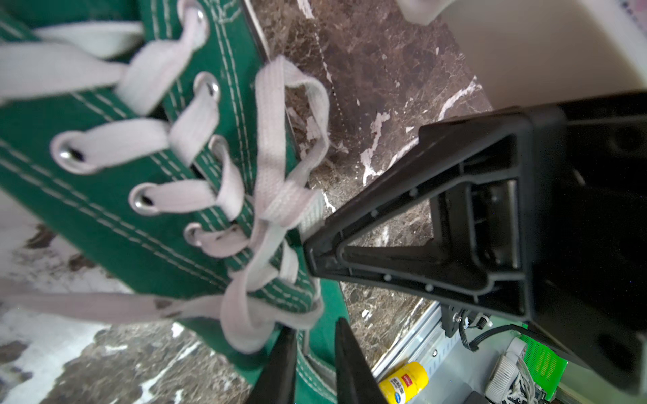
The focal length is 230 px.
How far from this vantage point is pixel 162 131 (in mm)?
59

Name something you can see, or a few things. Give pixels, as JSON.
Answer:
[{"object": "knot", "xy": [245, 300]}, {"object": "lace", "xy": [310, 214]}]

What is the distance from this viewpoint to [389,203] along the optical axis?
0.08 m

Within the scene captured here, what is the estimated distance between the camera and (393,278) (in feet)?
0.30

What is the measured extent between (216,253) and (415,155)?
80 millimetres

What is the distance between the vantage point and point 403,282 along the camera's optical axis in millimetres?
89

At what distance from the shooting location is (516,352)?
1.923ft

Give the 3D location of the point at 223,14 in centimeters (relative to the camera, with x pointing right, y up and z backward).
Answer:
(-2.8, 5.4, -7.0)

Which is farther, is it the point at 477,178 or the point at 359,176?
the point at 359,176

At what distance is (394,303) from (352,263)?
17.3cm

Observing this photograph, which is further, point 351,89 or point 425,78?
point 425,78

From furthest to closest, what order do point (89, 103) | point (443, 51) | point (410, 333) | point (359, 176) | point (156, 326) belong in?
point (410, 333) → point (443, 51) → point (359, 176) → point (156, 326) → point (89, 103)

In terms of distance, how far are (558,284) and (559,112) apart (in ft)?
0.16

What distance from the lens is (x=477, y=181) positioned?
0.07 metres

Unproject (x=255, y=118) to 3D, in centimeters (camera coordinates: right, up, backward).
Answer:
(-2.2, 2.9, -8.5)

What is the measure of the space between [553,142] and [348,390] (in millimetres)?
87

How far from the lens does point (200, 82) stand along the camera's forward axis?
0.217 feet

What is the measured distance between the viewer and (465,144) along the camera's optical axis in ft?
0.23
